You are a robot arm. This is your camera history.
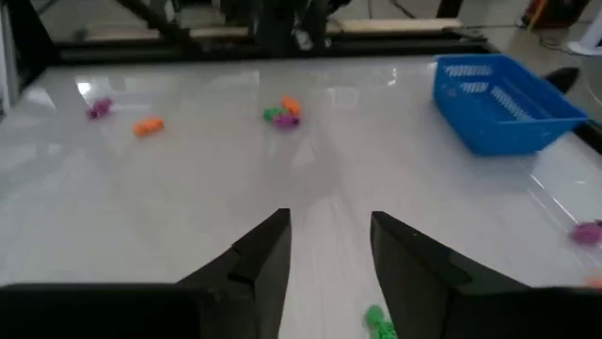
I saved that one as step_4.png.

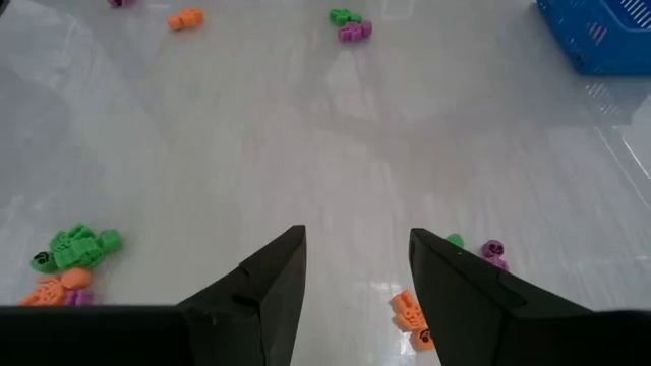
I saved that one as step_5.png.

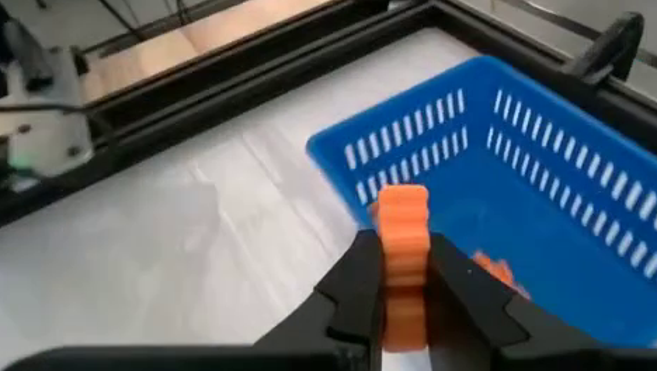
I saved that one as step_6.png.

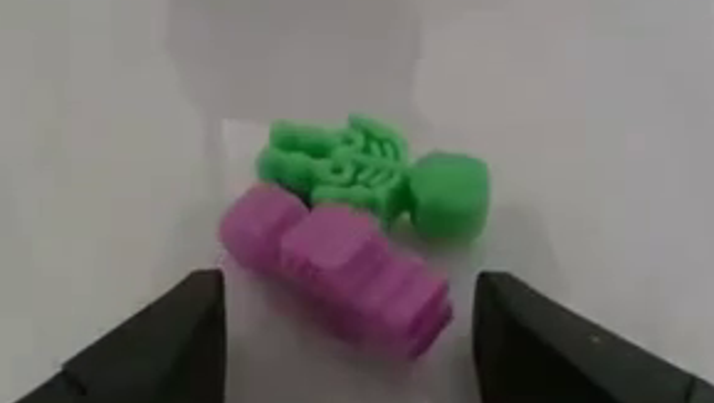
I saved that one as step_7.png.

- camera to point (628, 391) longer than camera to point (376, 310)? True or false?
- false
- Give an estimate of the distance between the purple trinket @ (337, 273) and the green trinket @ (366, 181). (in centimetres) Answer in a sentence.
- As the crow flies, the purple trinket @ (337, 273) to the green trinket @ (366, 181) is 1.9 cm.
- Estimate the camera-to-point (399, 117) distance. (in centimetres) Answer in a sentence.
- The z-distance from the camera to point (399, 117) is 14.7 cm.
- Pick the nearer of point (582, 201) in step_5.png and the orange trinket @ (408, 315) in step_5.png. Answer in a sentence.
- Of point (582, 201) in step_5.png and the orange trinket @ (408, 315) in step_5.png, the lower depth value goes to the orange trinket @ (408, 315) in step_5.png.
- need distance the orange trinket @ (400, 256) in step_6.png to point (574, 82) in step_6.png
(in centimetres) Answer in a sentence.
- Measured point to point, the orange trinket @ (400, 256) in step_6.png and point (574, 82) in step_6.png are 23.3 cm apart.
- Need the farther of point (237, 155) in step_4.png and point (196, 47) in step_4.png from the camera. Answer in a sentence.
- Depth comparison of point (237, 155) in step_4.png and point (196, 47) in step_4.png: the farther is point (196, 47) in step_4.png.
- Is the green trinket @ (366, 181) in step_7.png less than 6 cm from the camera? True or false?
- false
